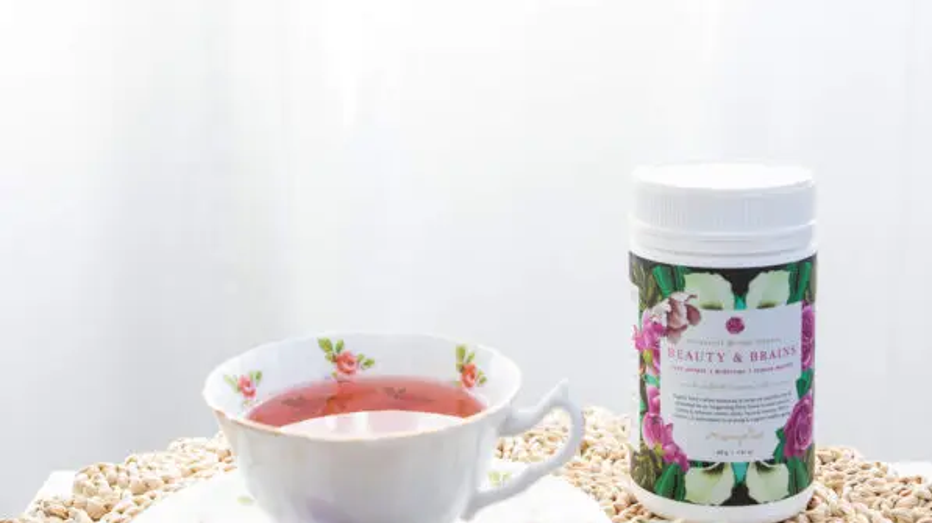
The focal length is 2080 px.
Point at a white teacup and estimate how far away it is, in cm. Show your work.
Pixel: (380, 448)
Opposite edges: (220, 426), (576, 448)
Size in the image = sqrt((576 - 220)^2 + (448 - 426)^2) = 357 px
Real size: about 11.8 cm
Depth = focal length * real size / size in the image = 2080 * 11.8 / 357 = 68.8 cm
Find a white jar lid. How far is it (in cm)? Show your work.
Pixel: (723, 202)
Opposite edges: (634, 202), (814, 202)
Size in the image = 814 - 634 = 180 px
Real size: about 6.4 cm
Depth = focal length * real size / size in the image = 2080 * 6.4 / 180 = 74.0 cm
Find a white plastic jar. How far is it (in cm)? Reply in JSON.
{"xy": [723, 342], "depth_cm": 74.7}
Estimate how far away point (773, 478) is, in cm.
76.9
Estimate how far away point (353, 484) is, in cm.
66.8
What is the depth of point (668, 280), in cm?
75.2
